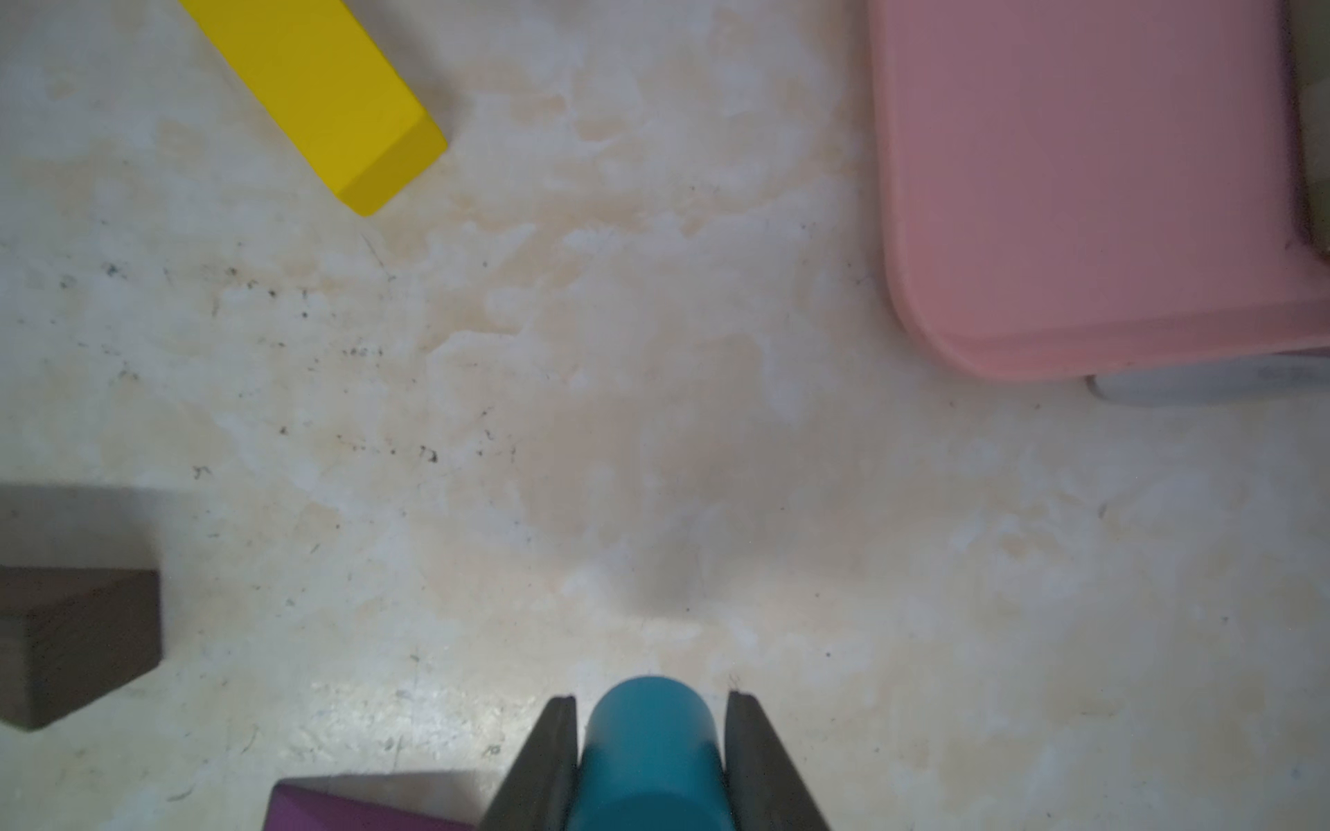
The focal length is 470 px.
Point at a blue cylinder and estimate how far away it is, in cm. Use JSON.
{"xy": [653, 780], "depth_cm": 6.9}
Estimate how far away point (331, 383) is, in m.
0.13
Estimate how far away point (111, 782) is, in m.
0.13
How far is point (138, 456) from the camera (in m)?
0.13
